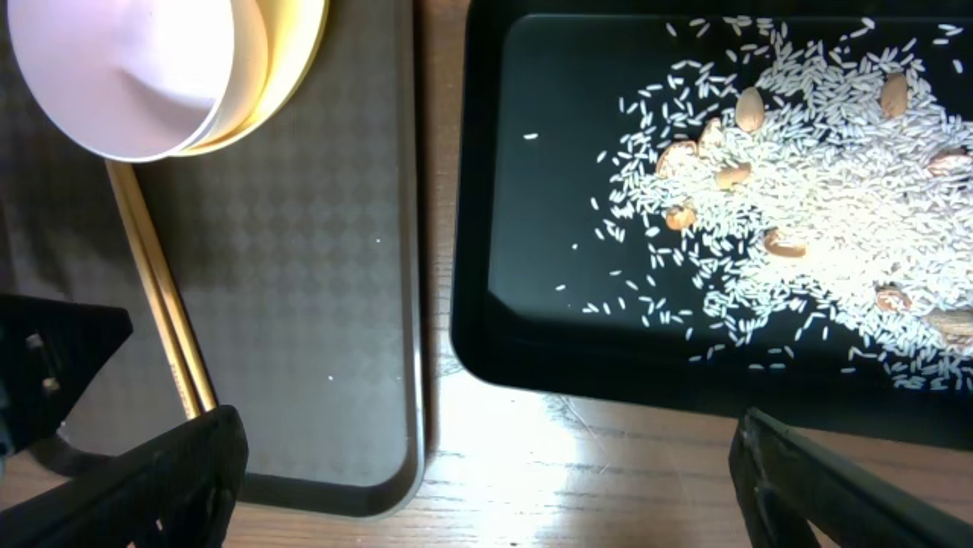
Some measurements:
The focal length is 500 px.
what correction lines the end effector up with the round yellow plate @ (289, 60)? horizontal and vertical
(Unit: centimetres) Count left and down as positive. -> (9.6, -6.6)
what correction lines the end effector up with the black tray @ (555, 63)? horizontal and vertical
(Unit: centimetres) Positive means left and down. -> (-3.5, -6.4)
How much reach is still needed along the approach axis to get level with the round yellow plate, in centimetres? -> 19.0
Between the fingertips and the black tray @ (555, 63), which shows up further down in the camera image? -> the fingertips
